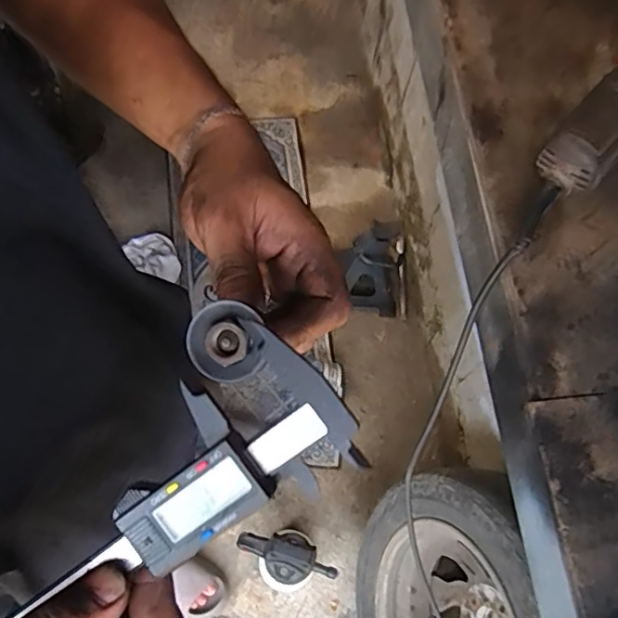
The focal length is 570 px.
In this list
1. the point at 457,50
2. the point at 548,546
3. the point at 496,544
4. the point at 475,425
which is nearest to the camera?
the point at 548,546

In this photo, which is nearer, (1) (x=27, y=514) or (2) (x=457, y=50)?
(1) (x=27, y=514)

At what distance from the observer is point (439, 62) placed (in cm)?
59.7

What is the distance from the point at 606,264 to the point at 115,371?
389 millimetres

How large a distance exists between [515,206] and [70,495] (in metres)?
0.399

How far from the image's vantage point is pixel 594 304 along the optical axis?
1.506 feet

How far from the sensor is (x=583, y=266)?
0.474m

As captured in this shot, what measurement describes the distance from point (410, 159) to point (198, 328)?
1.423 meters

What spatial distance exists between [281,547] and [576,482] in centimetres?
58.4

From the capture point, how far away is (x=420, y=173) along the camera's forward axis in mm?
1544

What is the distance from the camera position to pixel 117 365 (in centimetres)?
31.6

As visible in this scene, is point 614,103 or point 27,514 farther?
point 614,103

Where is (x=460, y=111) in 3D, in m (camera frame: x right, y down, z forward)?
(0.138, -0.178, 0.555)

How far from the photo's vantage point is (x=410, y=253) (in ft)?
5.207

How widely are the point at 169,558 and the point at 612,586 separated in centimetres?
31.3

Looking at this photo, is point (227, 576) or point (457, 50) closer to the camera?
point (457, 50)

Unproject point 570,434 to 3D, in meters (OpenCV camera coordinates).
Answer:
(0.189, 0.093, 0.413)

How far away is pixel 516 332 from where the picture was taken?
17.95 inches

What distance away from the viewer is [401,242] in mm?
1631

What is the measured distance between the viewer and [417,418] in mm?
1411

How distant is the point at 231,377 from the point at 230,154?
0.132 meters

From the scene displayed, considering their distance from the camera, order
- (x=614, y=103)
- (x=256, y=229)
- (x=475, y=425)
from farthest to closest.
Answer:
1. (x=475, y=425)
2. (x=614, y=103)
3. (x=256, y=229)

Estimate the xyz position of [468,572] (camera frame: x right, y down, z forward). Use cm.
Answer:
(30.9, 51.8, 107.4)
